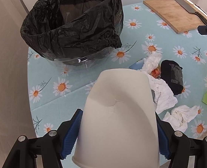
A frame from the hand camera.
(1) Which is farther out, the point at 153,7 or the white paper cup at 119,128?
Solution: point at 153,7
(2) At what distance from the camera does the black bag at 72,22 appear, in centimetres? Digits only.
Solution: 15.8
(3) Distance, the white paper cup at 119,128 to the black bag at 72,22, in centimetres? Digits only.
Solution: 16.2
